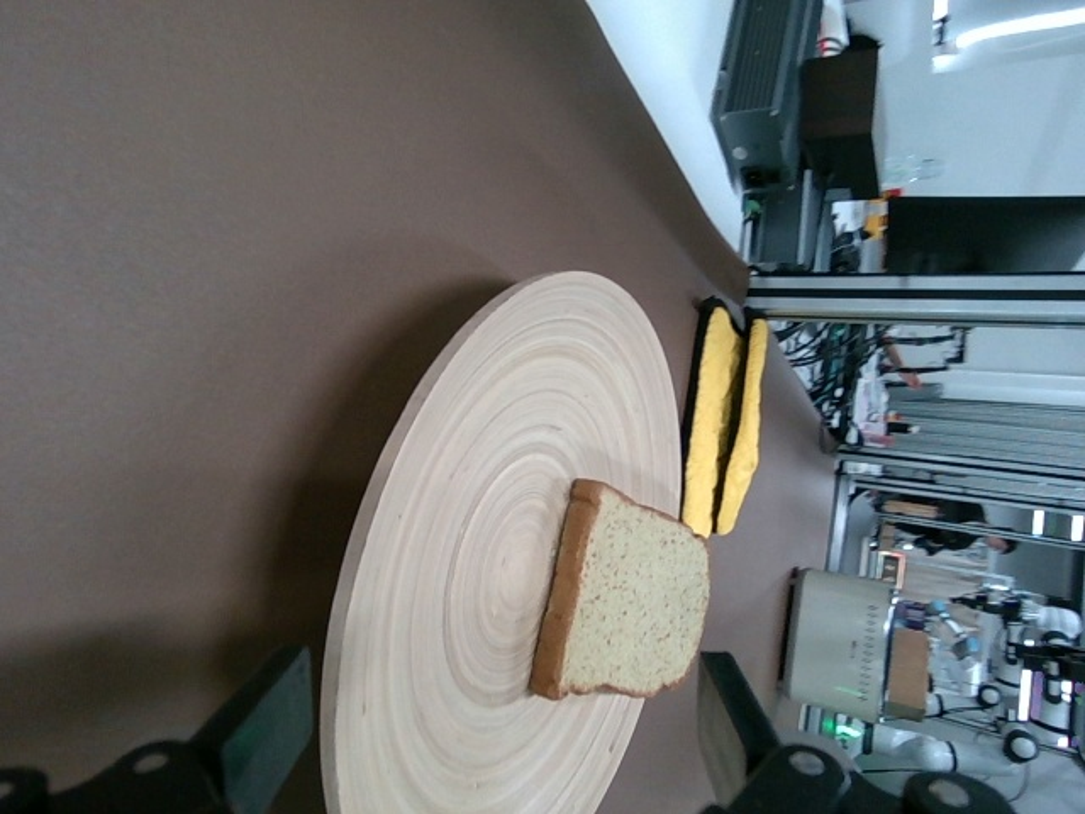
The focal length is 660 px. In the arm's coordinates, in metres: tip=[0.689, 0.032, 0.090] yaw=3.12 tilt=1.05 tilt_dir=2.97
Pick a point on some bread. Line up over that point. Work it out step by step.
Bread: at (623, 623)
Going straight down, the gripper lands at: (336, 606)
Gap right in the picture ≈ 0.199 m
Gap up in the picture ≈ -0.107 m
Picture right, in the arm's axes = (cos(yaw), sin(yaw)) = (cos(3.12), sin(3.12)) = (-1.000, 0.022)
Picture up, in the arm's axes = (-sin(yaw), cos(yaw)) = (-0.022, -1.000)
Move = gap right × picture right + gap up × picture up = 0.199 × (-1.000, 0.022) + (-0.107) × (-0.022, -1.000) = (-0.197, 0.111) m
Goal = tip + move = (0.689, 0.032) + (-0.197, 0.111) = (0.492, 0.143) m
Length of the move = √((-0.197)² + 0.111²) = 0.226 m
Lined up before moving (within 0.02 m)? 0.226 ≥ 0.02, so no
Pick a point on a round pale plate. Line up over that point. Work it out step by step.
Round pale plate: at (551, 390)
Going straight down, the gripper lands at: (336, 606)
Gap right in the picture ≈ 0.161 m
Gap up in the picture ≈ 0.035 m
Picture right, in the arm's axes = (cos(yaw), sin(yaw)) = (cos(3.12), sin(3.12)) = (-1.000, 0.022)
Picture up, in the arm's axes = (-sin(yaw), cos(yaw)) = (-0.022, -1.000)
Move = gap right × picture right + gap up × picture up = 0.161 × (-1.000, 0.022) + 0.035 × (-0.022, -1.000) = (-0.162, -0.031) m
Goal = tip + move = (0.689, 0.032) + (-0.162, -0.031) = (0.527, 0.001) m
Length of the move = √((-0.162)² + (-0.031)²) = 0.165 m
Lined up before moving (within 0.02 m)? 0.165 ≥ 0.02, so no
